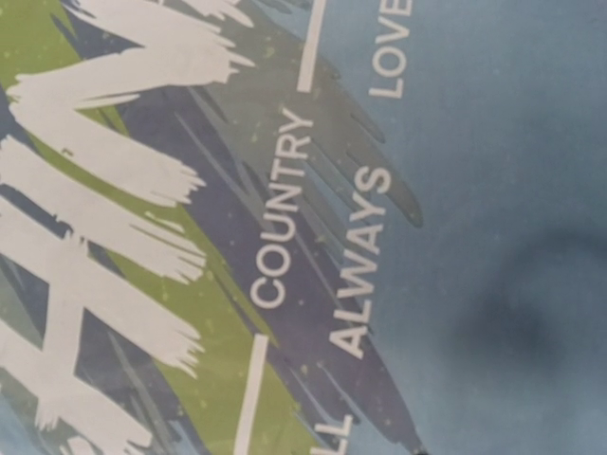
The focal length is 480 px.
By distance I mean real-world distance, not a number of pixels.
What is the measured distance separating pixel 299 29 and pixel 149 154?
7.6cm

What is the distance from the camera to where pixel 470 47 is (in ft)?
0.56

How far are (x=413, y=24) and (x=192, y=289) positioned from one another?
13.0cm

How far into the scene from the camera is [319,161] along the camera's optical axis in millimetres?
174

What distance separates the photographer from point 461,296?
16.1cm

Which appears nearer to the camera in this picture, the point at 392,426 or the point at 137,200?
the point at 392,426

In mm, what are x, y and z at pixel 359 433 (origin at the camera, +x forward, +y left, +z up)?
(162, -21, -72)

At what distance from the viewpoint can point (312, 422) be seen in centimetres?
16.5

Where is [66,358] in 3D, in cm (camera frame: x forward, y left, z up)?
(18.2, 9.4, -5.3)

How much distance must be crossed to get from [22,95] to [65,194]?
2.20 inches

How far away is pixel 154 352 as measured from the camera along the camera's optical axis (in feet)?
0.58

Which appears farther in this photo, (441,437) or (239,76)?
(239,76)

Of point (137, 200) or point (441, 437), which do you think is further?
point (137, 200)

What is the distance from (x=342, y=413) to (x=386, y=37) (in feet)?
0.46

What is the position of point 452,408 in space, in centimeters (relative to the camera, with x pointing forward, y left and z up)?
(15.8, -5.3, -6.3)

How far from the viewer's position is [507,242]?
16.1 cm

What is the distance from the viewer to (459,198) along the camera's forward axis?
0.541 feet

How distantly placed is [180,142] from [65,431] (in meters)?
0.13

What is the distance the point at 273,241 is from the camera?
174mm

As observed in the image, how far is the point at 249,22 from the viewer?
0.18 meters

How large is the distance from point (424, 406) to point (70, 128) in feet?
0.58
